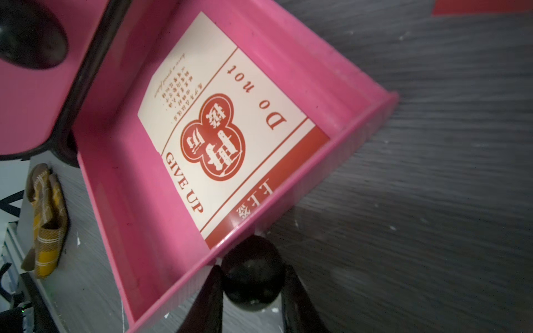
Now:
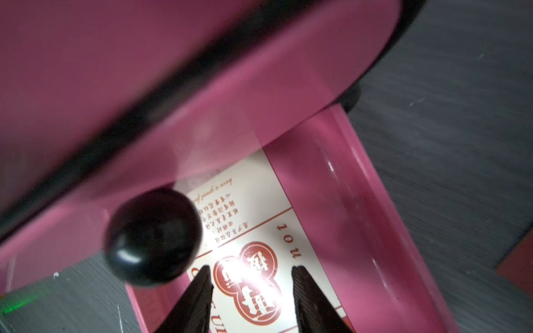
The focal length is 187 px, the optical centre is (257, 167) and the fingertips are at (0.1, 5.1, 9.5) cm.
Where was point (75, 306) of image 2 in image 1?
[90, 265]
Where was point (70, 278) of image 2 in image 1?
[87, 242]
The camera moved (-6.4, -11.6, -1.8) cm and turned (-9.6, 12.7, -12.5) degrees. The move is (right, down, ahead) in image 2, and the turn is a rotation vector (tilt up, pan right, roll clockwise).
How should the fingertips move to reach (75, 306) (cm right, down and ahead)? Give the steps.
In image 1: (90, 265)
Lens distortion: small
With the camera's turn undone = (90, 265) rotated by (9.6, -12.7, 12.5) degrees = (-8, 199)
Parallax in y = 199 − 306 = -107 px
Pixels from centre = 199 − 167 = 32 px
Depth = (focal length × move down − pixels from centre × move ahead) / parallax = (187 × (-11.6) − 32 × (-1.8)) / (-107) = (-2169.2 − (-57.6)) / (-107) = -2111.6 / (-107) = 19.7 cm
Right of the camera ≈ -19.3 cm
Down from the camera ≈ 13.7 cm
From the fingertips = (right, down, depth) − fingertips = (-19.3, 13.7, 19.7) − (0.1, 5.1, 9.5) = (-19.4, 8.6, 10.2) cm
Is that point where the fingertips would close? no
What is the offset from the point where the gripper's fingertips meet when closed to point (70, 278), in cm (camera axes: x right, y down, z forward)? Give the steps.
In image 1: (87, 242)
Lens distortion: small
With the camera's turn undone = (87, 242) rotated by (9.6, -12.7, 12.5) degrees = (-12, 172)
Parallax in y = 172 − 278 = -106 px
Pixels from centre = 172 − 167 = 5 px
Depth = (focal length × move down − pixels from centre × move ahead) / parallax = (187 × (-11.6) − 5 × (-1.8)) / (-106) = (-2169.2 − (-9)) / (-106) = -2160.2 / (-106) = 20.4 cm
Right of the camera ≈ -20.5 cm
Down from the camera ≈ 11.3 cm
From the fingertips = (right, down, depth) − fingertips = (-20.5, 11.3, 20.4) − (0.1, 5.1, 9.5) = (-20.6, 6.2, 10.9) cm
Is that point where the fingertips would close? no
